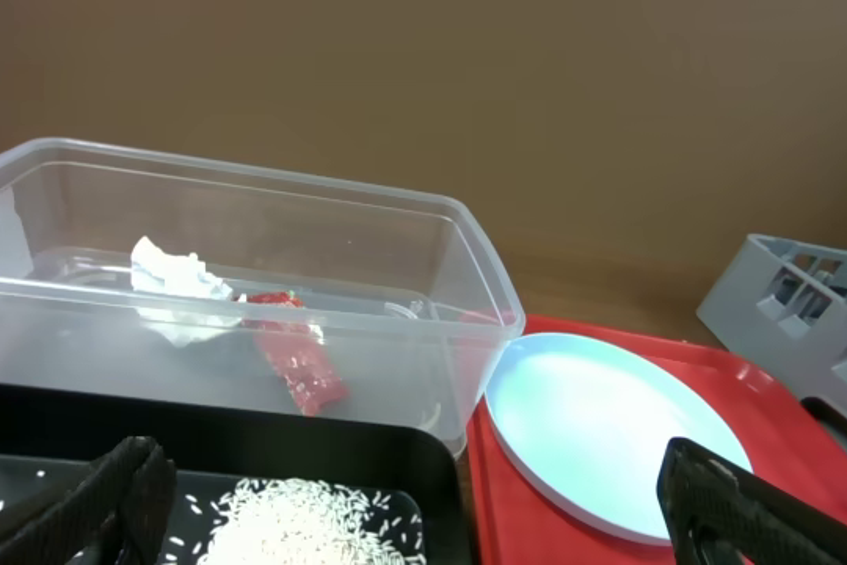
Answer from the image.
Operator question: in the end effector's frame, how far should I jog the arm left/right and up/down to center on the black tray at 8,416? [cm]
The in-plane displacement from the gripper axis to the black tray at 8,416 amounts to 19.7 cm left and 9.2 cm down.

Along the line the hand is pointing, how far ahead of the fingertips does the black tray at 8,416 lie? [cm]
Approx. 11.9 cm.

